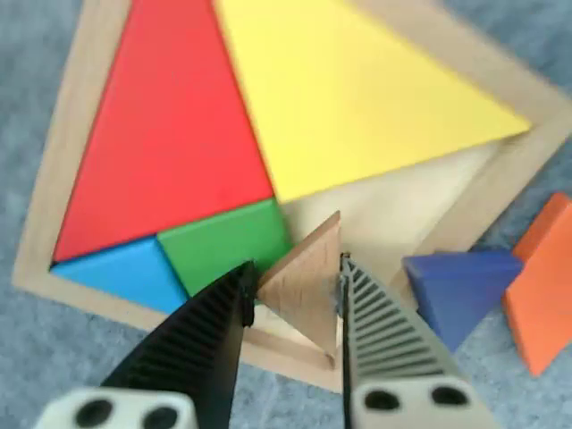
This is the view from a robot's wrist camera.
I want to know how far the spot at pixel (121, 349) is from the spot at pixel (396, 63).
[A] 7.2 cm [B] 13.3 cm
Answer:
B
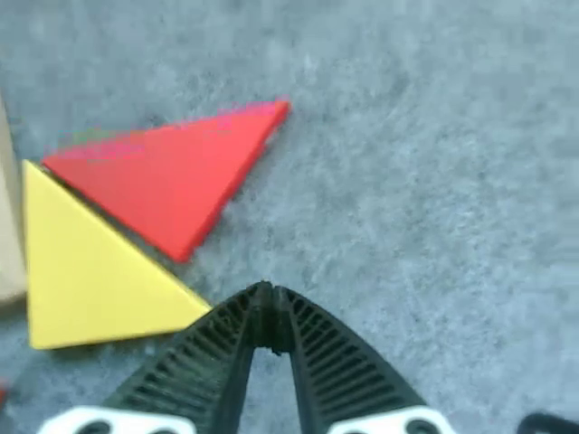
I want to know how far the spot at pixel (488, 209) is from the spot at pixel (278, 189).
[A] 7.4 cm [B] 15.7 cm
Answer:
A
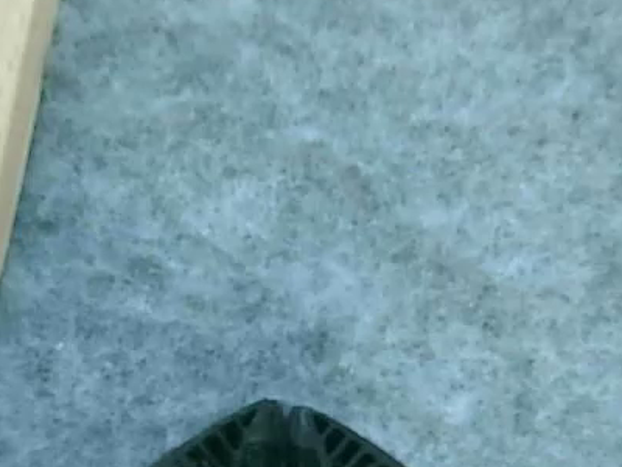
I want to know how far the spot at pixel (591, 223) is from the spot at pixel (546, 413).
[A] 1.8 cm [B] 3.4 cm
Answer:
B
